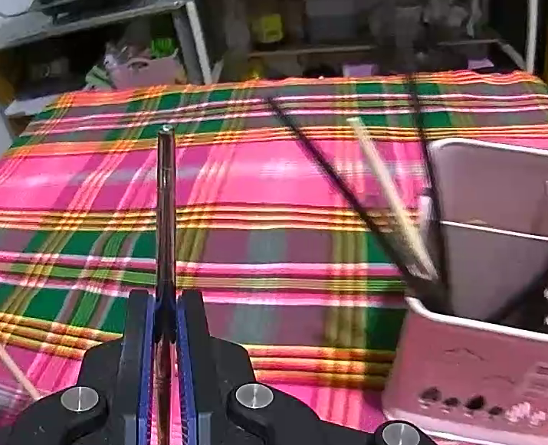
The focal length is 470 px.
depth from camera for the spot at 30,138
Measure in m.
Answer: Roughly 0.61 m.
Of the spot at 233,112 and the spot at 320,44, which sits deeper in the scene?
Answer: The spot at 320,44.
I'm trying to tell which is farther from the camera, the spot at 191,20 or the spot at 34,51.
Answer: The spot at 34,51.
The spot at 96,67 is it farther from camera than the spot at 245,65? Return a boolean.
Answer: False
Report the point-to-point distance between the spot at 34,51 and the spot at 191,20. Measure in m.
Answer: Roughly 0.62 m.
